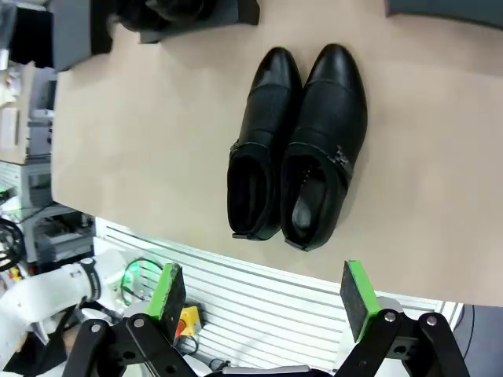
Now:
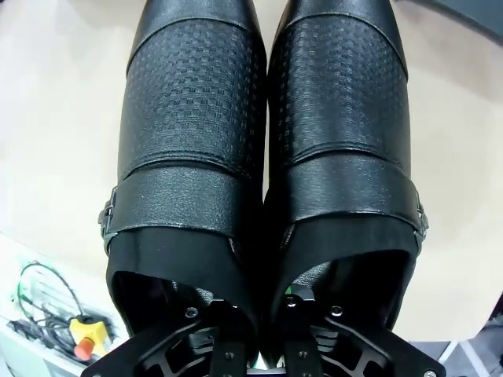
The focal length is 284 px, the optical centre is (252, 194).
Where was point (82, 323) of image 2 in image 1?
hidden
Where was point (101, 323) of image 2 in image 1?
[195, 307]
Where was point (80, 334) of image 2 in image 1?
hidden
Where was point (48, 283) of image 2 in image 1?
[150, 276]
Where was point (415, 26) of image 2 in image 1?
[412, 29]
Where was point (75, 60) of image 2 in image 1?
[179, 90]
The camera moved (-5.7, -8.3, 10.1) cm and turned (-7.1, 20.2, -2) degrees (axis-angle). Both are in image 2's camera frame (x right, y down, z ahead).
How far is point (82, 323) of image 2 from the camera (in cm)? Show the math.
In image 1: hidden, so can't triangulate
Depth ≈ 50.2 cm
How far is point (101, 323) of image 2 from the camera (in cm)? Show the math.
In image 1: (195, 307)
Lens distortion: too large to triangulate
Depth ≈ 51.9 cm
